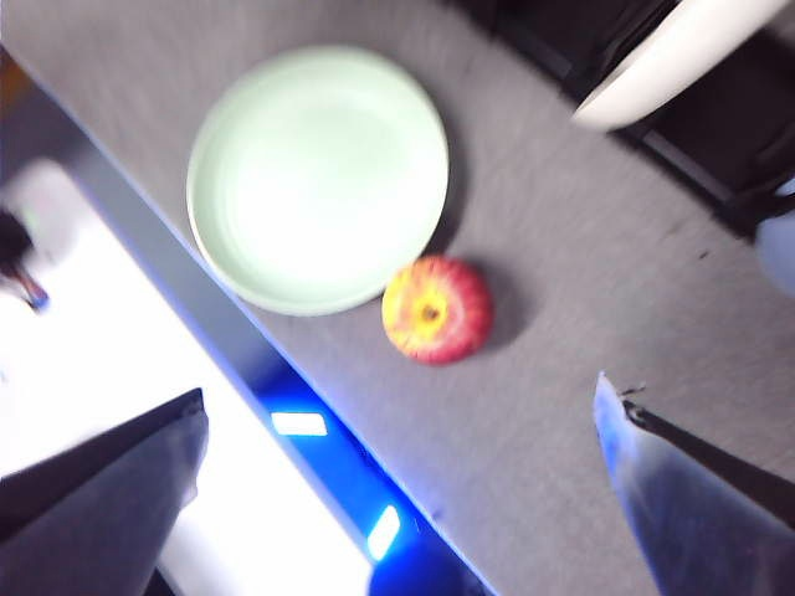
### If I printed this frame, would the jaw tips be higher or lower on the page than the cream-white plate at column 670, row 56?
lower

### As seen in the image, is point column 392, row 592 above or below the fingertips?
below

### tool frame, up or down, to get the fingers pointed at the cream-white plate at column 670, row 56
up

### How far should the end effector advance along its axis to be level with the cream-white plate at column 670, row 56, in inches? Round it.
6 in

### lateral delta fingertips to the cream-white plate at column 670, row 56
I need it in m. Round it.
0.12 m to the right

